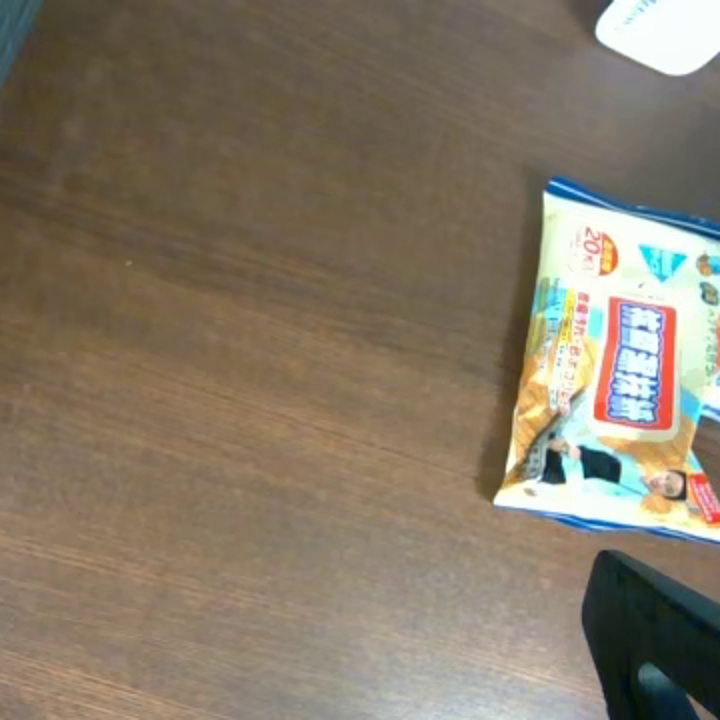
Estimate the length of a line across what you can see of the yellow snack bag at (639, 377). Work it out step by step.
Physical size ~ 21.0 cm
Endpoints: (615, 529), (667, 213)
Apparent size = sqrt((667 - 615)**2 + (529 - 213)**2) = 320 px
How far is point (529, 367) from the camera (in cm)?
40.4
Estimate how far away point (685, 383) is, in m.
0.403
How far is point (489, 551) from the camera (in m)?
0.393
